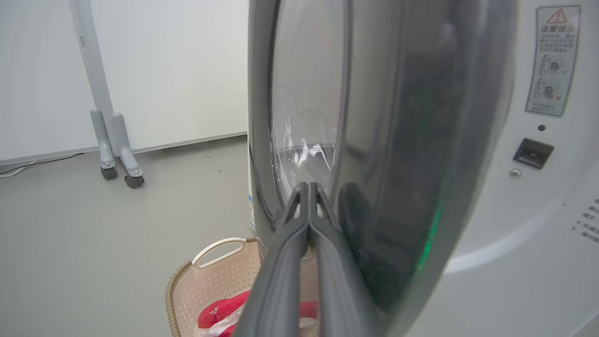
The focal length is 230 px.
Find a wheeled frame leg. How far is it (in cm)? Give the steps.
Position in the image: (134, 179)
Edge pixels: (117, 112), (137, 188)
Apparent size = sqrt((137 - 117)^2 + (188 - 112)^2) = 79 px
Physical size: about 28.6 cm
Depth = focal length * physical size / apparent size = 230 * 28.6 / 79 = 83.3 cm
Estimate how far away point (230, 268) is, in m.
0.430
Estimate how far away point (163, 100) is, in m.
0.919
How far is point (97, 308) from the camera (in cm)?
46.1
